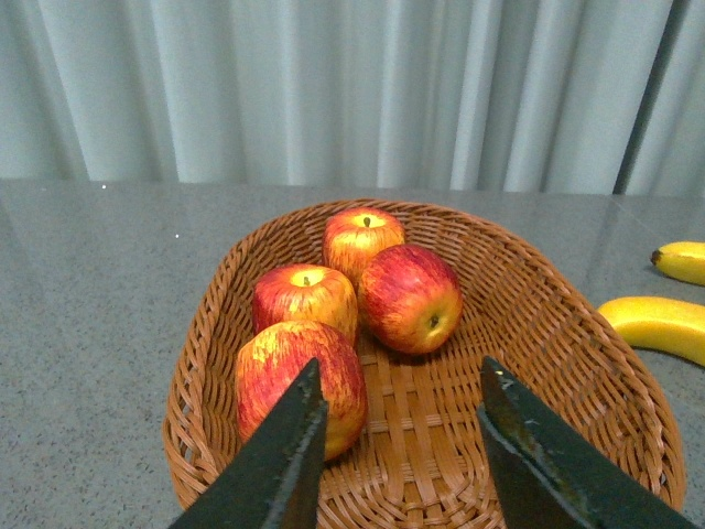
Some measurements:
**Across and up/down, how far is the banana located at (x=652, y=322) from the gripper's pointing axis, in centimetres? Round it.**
22 centimetres right, 13 centimetres down.

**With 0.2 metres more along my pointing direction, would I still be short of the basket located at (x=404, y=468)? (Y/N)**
N.

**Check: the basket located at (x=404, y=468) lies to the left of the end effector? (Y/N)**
N.

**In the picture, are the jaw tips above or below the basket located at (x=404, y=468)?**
Above.

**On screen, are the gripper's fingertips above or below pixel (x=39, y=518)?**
Above.

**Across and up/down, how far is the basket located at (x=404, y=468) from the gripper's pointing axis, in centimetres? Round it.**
2 centimetres right, 14 centimetres down.

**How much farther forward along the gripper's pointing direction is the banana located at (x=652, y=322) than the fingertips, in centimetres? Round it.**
Approximately 19 centimetres.

